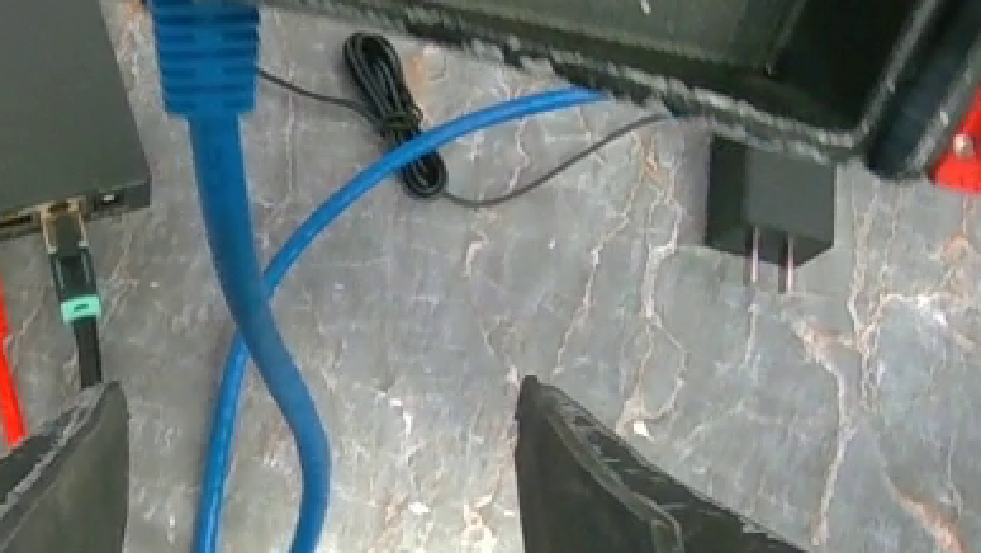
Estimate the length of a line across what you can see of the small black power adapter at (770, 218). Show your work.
Physical size ≈ 4.1 cm
Endpoints: (708, 203), (833, 234)
Apparent size = √((833 - 708)² + (234 - 203)²) = 129 px
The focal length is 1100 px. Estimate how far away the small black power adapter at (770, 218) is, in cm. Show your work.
Depth = focal length × physical size / apparent size = 1100 × 4.1 / 129 = 35.0 cm
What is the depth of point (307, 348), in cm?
34.5
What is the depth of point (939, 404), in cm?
37.8
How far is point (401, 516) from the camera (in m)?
0.333
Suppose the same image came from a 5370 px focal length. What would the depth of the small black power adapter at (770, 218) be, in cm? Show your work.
Depth = focal length × physical size / apparent size = 5370 × 4.1 / 129 = 170.7 cm
